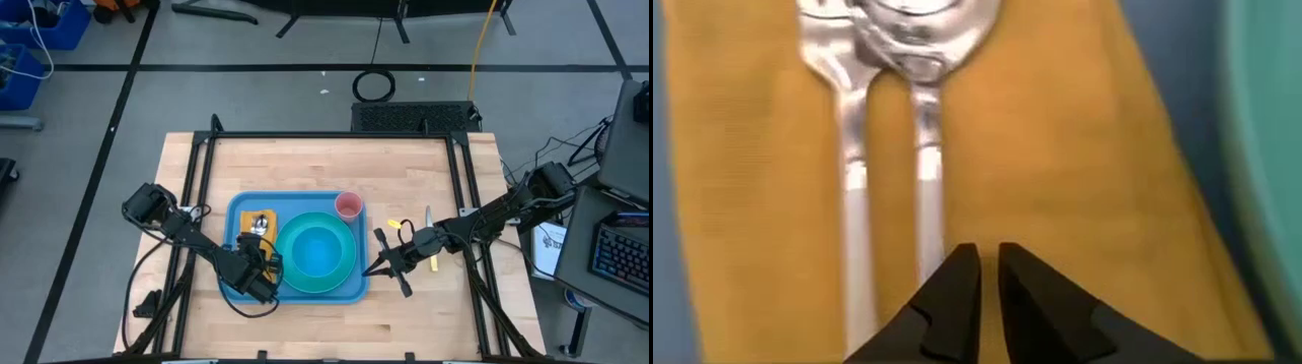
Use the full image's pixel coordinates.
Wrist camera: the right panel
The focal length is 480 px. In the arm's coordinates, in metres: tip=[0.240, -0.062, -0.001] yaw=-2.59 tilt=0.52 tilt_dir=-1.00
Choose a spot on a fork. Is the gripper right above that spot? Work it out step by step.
Fork: pixel (831, 81)
Where the gripper would land: (982, 258)
Error right in the image ≈ -0.034 m
Error up in the image ≈ 0.040 m
Image right, in the arm's axes = (cos(yaw), sin(yaw)) = (cos(-2.59), sin(-2.59)) = (-0.852, -0.524)
Image up, in the arm's axes = (-sin(yaw), cos(yaw)) = (0.524, -0.852)
Move = error right · image right + error up · image up = -0.034 · (-0.852, -0.524) + 0.040 · (0.524, -0.852) = (0.050, -0.016) m
New position = tip + move = (0.240, -0.062) + (0.050, -0.016) = (0.290, -0.078) m
Length of the move = √(0.050² + (-0.016)²) = 0.052 m
Lined up (within 0.02 m)? 0.052 ≥ 0.02, so no
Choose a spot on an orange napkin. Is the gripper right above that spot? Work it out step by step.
Orange napkin: pixel (733, 157)
Where the gripper would land: (982, 258)
Error right in the image ≈ -0.058 m
Error up in the image ≈ 0.023 m
Image right, in the arm's axes = (cos(yaw), sin(yaw)) = (cos(-2.59), sin(-2.59)) = (-0.852, -0.524)
Image up, in the arm's axes = (-sin(yaw), cos(yaw)) = (0.524, -0.852)
Move = error right · image right + error up · image up = -0.058 · (-0.852, -0.524) + 0.023 · (0.524, -0.852) = (0.061, 0.011) m
New position = tip + move = (0.240, -0.062) + (0.061, 0.011) = (0.301, -0.051) m
Length of the move = √(0.061² + 0.011²) = 0.062 m
Lined up (within 0.02 m)? 0.062 ≥ 0.02, so no
